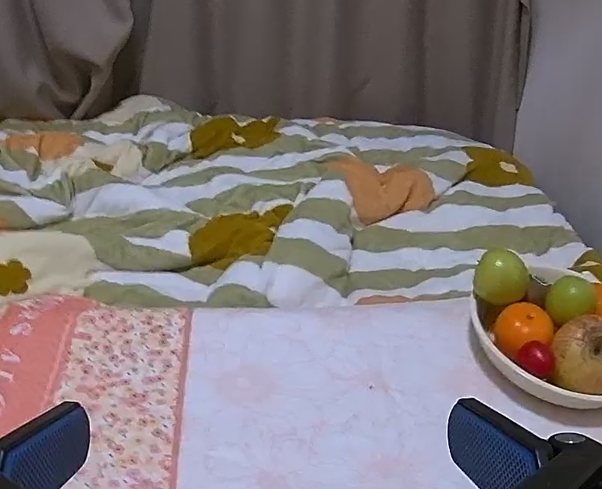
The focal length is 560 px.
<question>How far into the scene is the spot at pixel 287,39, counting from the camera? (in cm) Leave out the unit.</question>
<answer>150.8</answer>
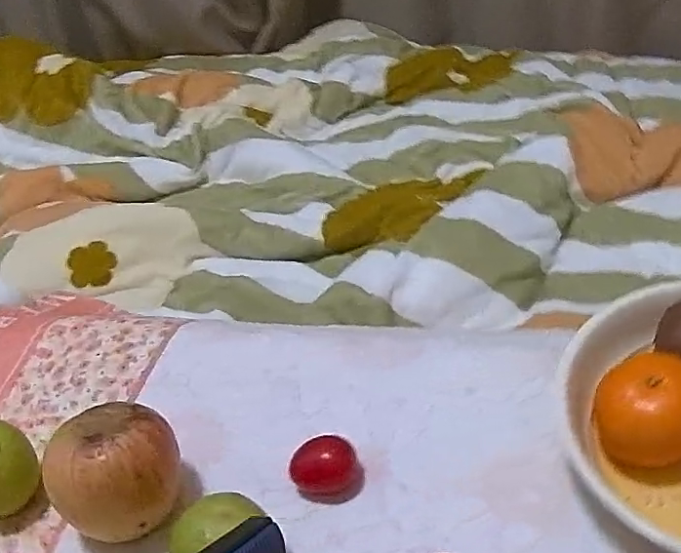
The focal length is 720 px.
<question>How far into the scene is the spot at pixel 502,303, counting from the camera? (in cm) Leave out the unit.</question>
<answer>72.8</answer>
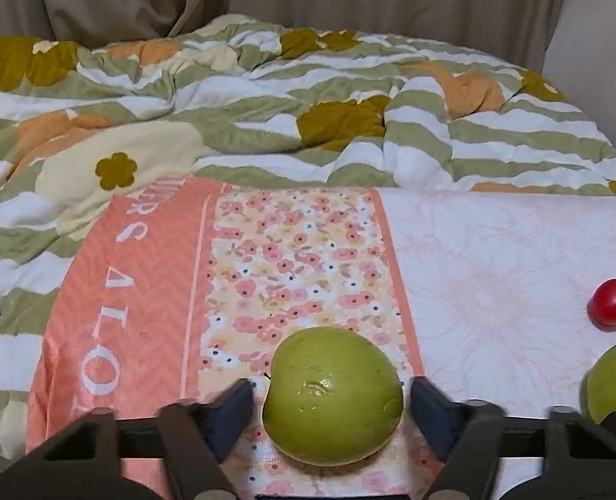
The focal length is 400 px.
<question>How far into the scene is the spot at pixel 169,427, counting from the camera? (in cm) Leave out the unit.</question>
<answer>8.8</answer>
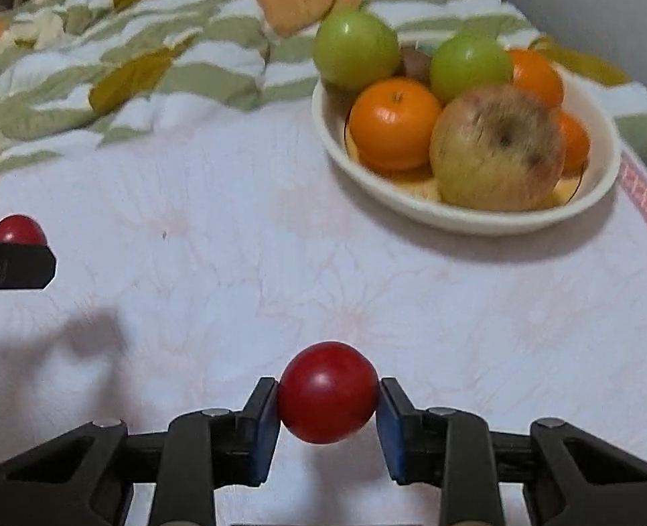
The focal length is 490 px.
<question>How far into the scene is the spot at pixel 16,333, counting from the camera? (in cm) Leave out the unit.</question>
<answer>25.1</answer>
